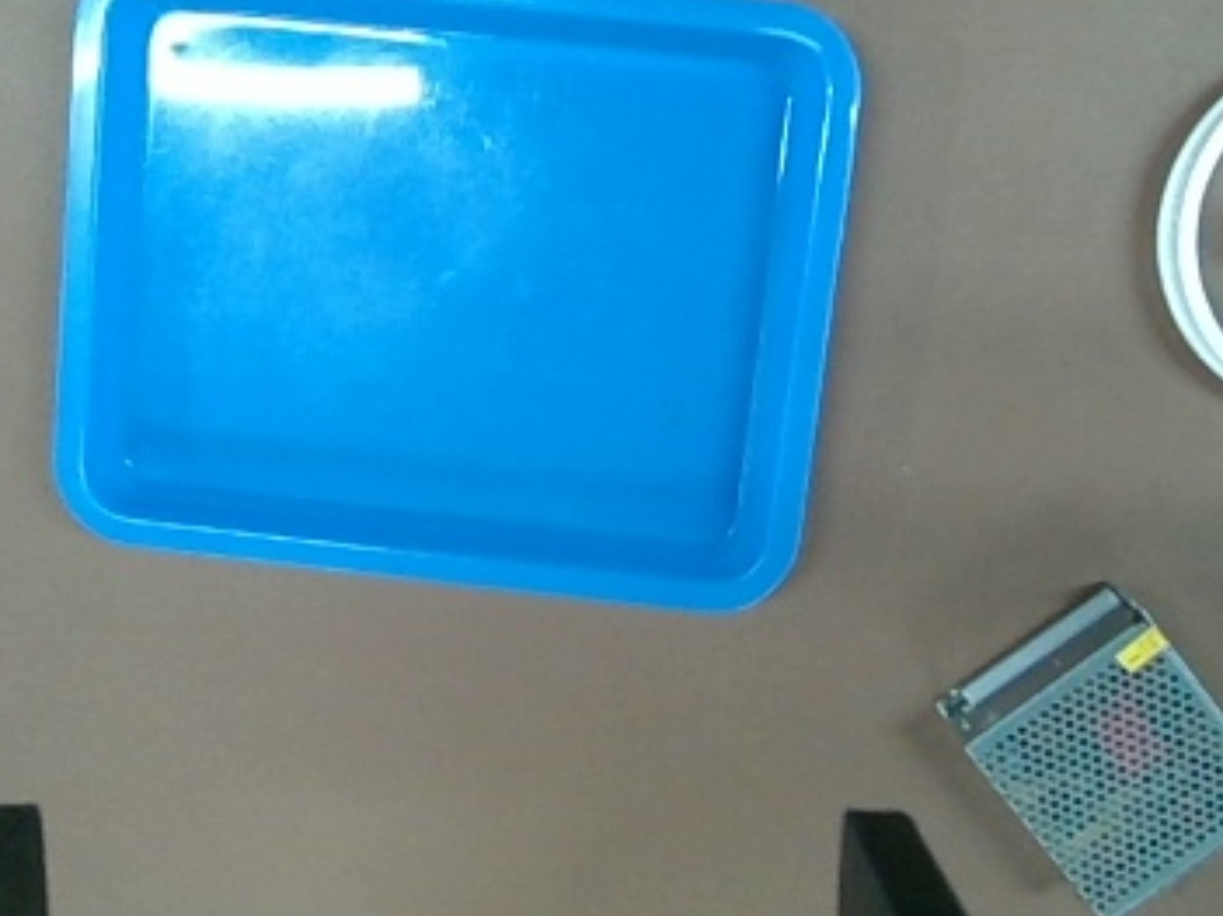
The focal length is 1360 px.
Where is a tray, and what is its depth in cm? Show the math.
Location: (451, 287)
Opposite edges: (67, 229), (829, 316)
Size in pixels = √((829 − 67)² + (316 − 229)²) = 767 px
Physical size ≈ 33.4 cm
Depth = focal length × physical size / size in pixels = 1360 × 33.4 / 767 = 59.2 cm
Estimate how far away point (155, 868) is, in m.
0.663
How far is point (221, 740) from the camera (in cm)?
65.1
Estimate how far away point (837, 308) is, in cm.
60.8
